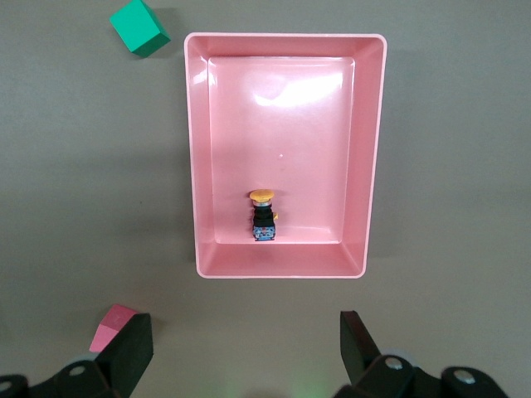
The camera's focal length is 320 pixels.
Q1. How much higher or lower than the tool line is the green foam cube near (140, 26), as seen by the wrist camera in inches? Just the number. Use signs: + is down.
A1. -10.1

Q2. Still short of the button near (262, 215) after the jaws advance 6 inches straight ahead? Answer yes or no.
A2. Yes

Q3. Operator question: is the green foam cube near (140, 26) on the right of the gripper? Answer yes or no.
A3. No

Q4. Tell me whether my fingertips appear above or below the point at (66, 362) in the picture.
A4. Above

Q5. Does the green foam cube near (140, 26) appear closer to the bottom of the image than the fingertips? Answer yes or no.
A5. No

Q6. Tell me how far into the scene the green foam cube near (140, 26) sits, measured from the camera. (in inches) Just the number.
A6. 16.4

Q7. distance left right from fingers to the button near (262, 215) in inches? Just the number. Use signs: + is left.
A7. -0.3

